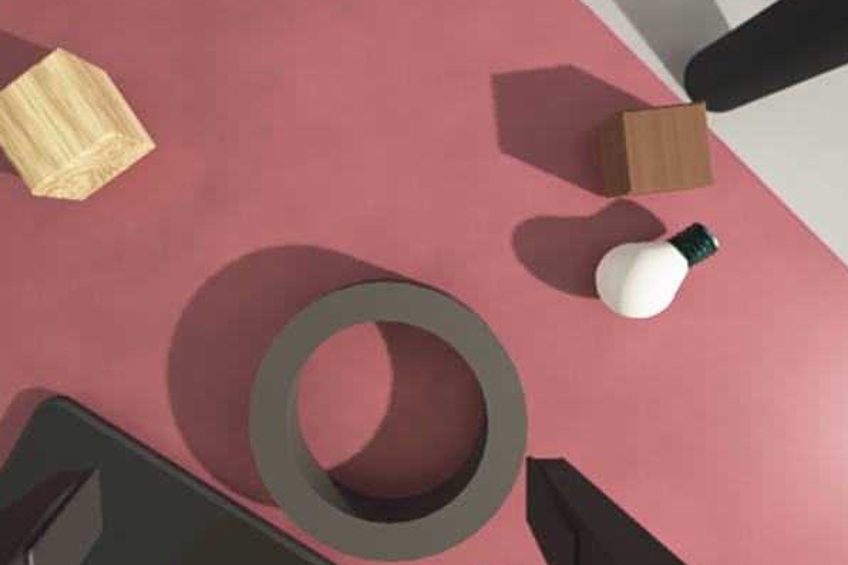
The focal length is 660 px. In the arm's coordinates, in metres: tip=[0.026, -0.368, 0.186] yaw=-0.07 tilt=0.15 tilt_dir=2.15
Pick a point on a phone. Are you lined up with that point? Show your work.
Phone: pixel (162, 530)
Where the gripper would land: (362, 372)
Gap right in the image ≈ -0.083 m
Gap up in the image ≈ -0.062 m
Image right, in the arm's axes = (cos(yaw), sin(yaw)) = (cos(-0.07), sin(-0.07)) = (0.998, -0.070)
Image up, in the arm's axes = (-sin(yaw), cos(yaw)) = (0.070, 0.998)
Move = gap right · image right + gap up · image up = -0.083 · (0.998, -0.070) + (-0.062) · (0.070, 0.998) = (-0.087, -0.056) m
New position = tip + move = (0.026, -0.368) + (-0.087, -0.056) = (-0.061, -0.424) m
Distance to move = √((-0.087)² + (-0.056)²) = 0.103 m
Lined up (within 0.02 m)? 0.103 ≥ 0.02, so no
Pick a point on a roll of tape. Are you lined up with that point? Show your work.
Roll of tape: pixel (364, 513)
Where the gripper would land: (362, 372)
Gap right in the image ≈ 0.002 m
Gap up in the image ≈ -0.051 m
Image right, in the arm's axes = (cos(yaw), sin(yaw)) = (cos(-0.07), sin(-0.07)) = (0.998, -0.070)
Image up, in the arm's axes = (-sin(yaw), cos(yaw)) = (0.070, 0.998)
Move = gap right · image right + gap up · image up = 0.002 · (0.998, -0.070) + (-0.051) · (0.070, 0.998) = (-0.002, -0.051) m
New position = tip + move = (0.026, -0.368) + (-0.002, -0.051) = (0.024, -0.419) m
Distance to move = √((-0.002)² + (-0.051)²) = 0.051 m
Lined up (within 0.02 m)? 0.051 ≥ 0.02, so no
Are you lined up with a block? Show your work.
Block: pixel (656, 150)
Where the gripper would land: (362, 372)
Gap right in the image ≈ 0.109 m
Gap up in the image ≈ 0.084 m
Image right, in the arm's axes = (cos(yaw), sin(yaw)) = (cos(-0.07), sin(-0.07)) = (0.998, -0.070)
Image up, in the arm's axes = (-sin(yaw), cos(yaw)) = (0.070, 0.998)
Move = gap right · image right + gap up · image up = 0.109 · (0.998, -0.070) + 0.084 · (0.070, 0.998) = (0.115, 0.076) m
New position = tip + move = (0.026, -0.368) + (0.115, 0.076) = (0.141, -0.292) m
Distance to move = √(0.115² + 0.076²) = 0.138 m
Lined up (within 0.02 m)? 0.138 ≥ 0.02, so no
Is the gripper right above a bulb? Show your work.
Bulb: pixel (650, 271)
Where the gripper would land: (362, 372)
Gap right in the image ≈ 0.107 m
Gap up in the image ≈ 0.042 m
Image right, in the arm's axes = (cos(yaw), sin(yaw)) = (cos(-0.07), sin(-0.07)) = (0.998, -0.070)
Image up, in the arm's axes = (-sin(yaw), cos(yaw)) = (0.070, 0.998)
Move = gap right · image right + gap up · image up = 0.107 · (0.998, -0.070) + 0.042 · (0.070, 0.998) = (0.110, 0.034) m
New position = tip + move = (0.026, -0.368) + (0.110, 0.034) = (0.136, -0.334) m
Distance to move = √(0.110² + 0.034²) = 0.115 m
Lined up (within 0.02 m)? 0.115 ≥ 0.02, so no
